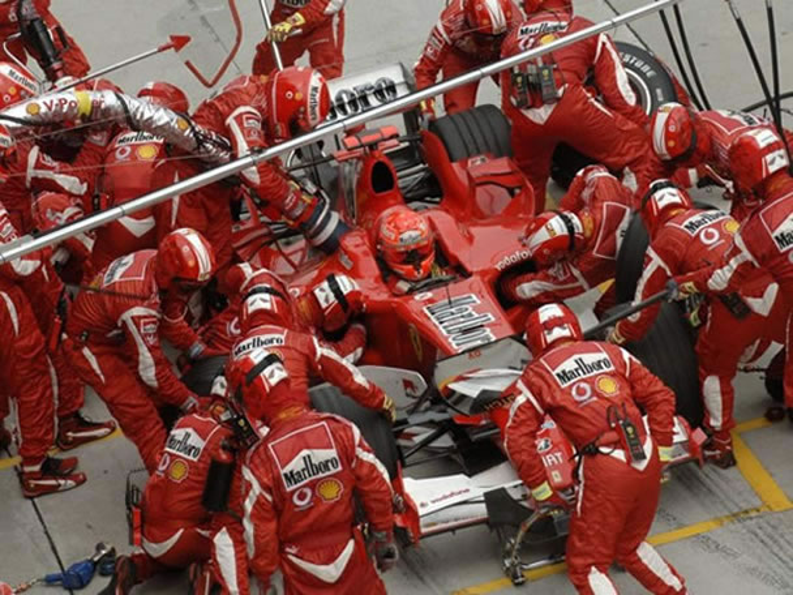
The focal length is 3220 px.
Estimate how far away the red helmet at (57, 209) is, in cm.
1925.0
